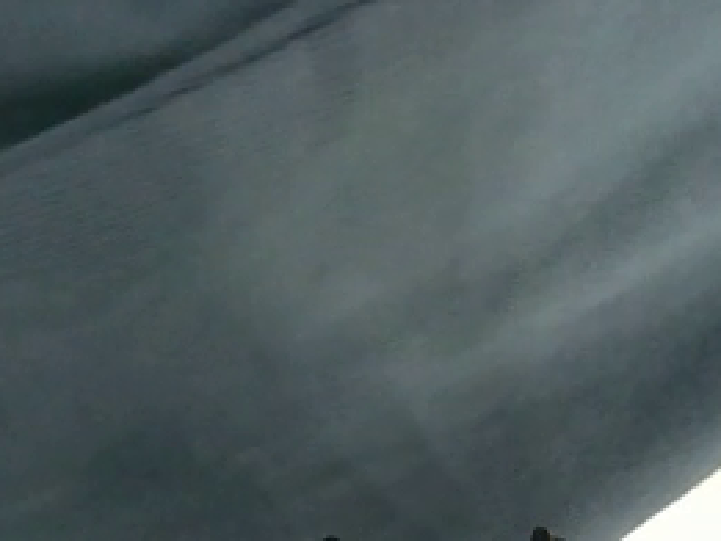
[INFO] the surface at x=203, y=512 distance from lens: 155 millimetres
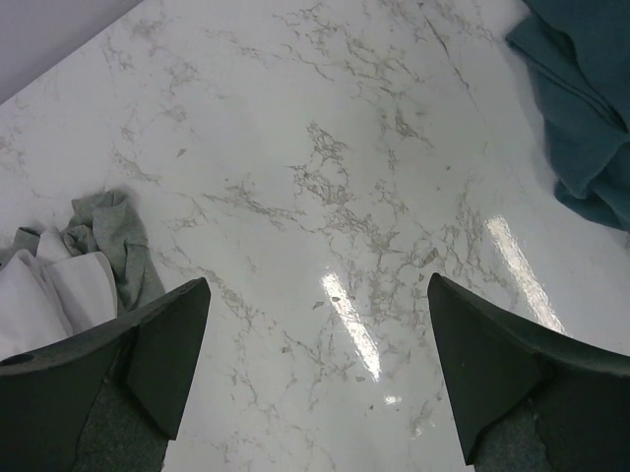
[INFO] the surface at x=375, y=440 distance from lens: 416 millimetres
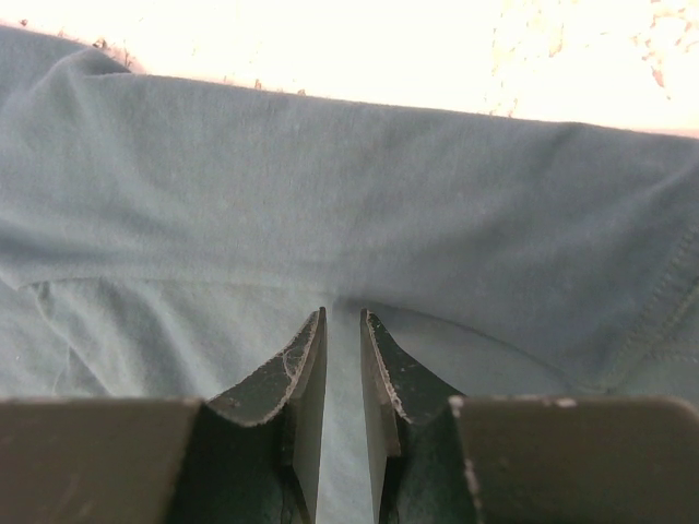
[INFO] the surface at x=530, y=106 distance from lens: 140 millimetres
